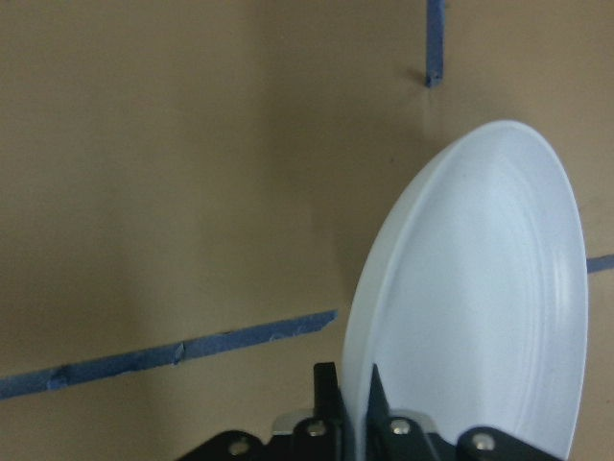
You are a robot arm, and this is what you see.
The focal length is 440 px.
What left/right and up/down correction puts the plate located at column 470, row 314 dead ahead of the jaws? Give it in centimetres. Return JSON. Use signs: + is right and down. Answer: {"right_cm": 6.2, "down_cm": -1.4}
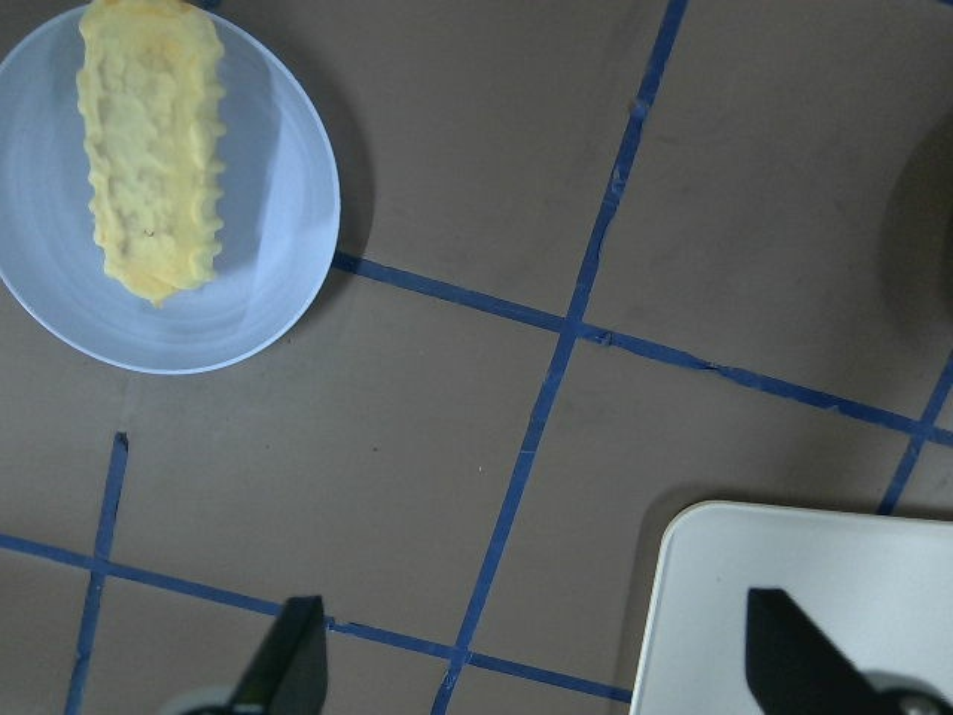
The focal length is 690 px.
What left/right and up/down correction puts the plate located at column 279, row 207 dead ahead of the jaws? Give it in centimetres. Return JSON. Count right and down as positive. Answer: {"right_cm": -12.8, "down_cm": -11.7}
